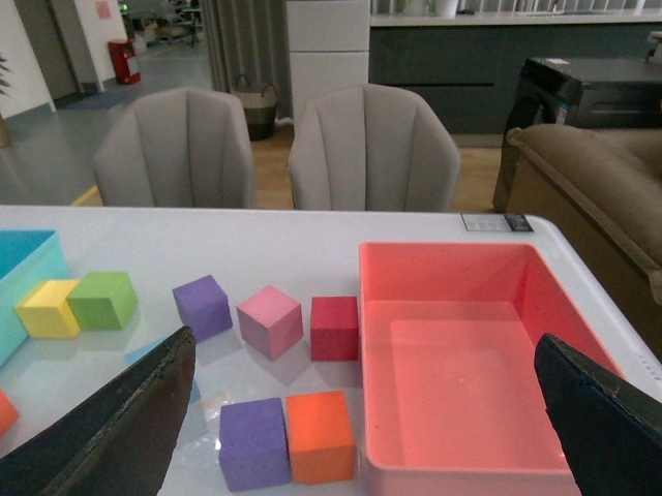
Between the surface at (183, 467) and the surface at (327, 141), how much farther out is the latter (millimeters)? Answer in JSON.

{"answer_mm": 671}

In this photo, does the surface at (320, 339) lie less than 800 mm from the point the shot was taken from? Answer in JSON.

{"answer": true}

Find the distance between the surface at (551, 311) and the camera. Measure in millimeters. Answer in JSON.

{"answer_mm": 520}

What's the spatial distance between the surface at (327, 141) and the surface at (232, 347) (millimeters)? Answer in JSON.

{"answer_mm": 690}

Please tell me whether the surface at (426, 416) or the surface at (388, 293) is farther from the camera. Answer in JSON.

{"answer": "surface at (388, 293)"}

